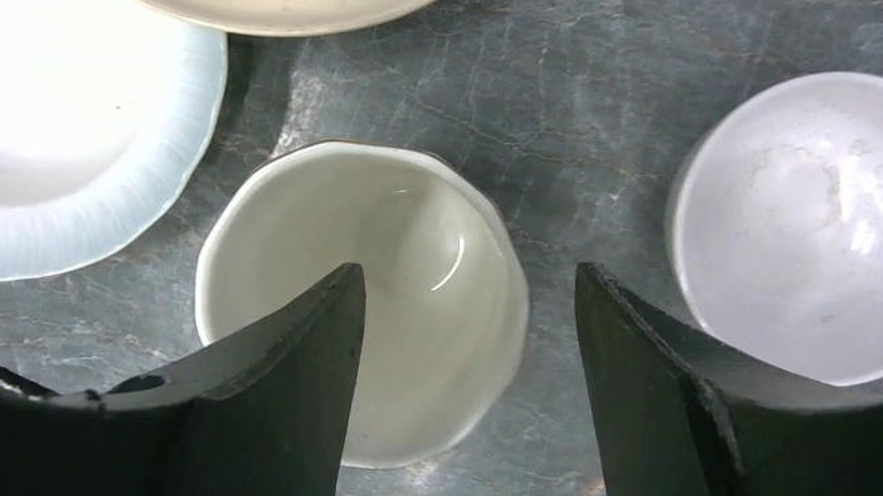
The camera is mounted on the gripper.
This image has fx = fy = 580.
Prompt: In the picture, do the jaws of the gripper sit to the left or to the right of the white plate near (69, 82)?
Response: right

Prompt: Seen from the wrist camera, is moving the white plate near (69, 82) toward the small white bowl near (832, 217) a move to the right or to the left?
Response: right

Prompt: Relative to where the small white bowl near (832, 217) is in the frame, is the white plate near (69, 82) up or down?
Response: up

